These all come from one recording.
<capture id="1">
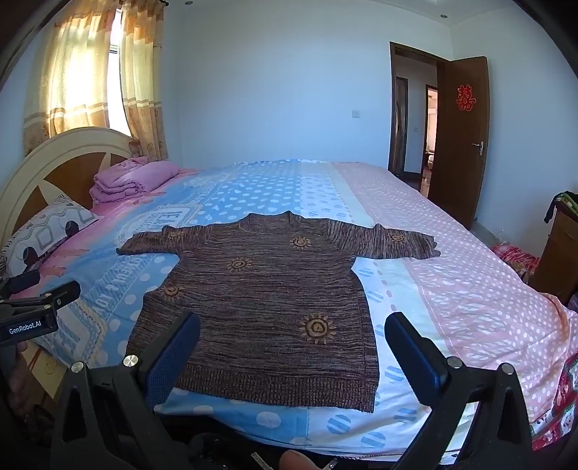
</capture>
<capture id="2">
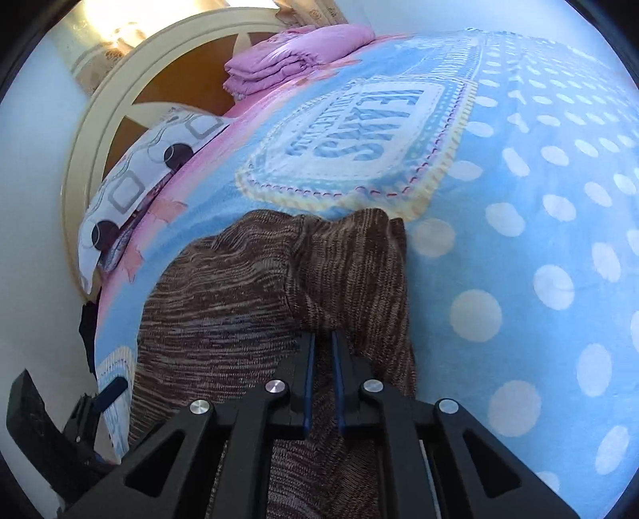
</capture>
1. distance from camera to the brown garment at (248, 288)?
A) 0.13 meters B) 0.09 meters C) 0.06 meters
A)
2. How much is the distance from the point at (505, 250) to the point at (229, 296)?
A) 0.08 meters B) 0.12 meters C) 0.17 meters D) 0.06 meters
C)
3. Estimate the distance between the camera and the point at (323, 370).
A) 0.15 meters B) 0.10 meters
B)
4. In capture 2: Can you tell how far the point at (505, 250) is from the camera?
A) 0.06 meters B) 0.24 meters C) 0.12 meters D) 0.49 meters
C)
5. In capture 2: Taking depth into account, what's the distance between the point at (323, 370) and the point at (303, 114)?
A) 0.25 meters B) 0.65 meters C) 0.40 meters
C)
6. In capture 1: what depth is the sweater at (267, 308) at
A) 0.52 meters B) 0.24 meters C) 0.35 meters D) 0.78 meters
C)
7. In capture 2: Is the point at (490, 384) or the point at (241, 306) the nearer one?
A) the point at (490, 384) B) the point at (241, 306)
A)
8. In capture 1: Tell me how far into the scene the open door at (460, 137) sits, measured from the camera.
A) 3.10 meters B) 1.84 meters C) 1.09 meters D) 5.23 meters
B)
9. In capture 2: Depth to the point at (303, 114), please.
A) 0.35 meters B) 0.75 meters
A)
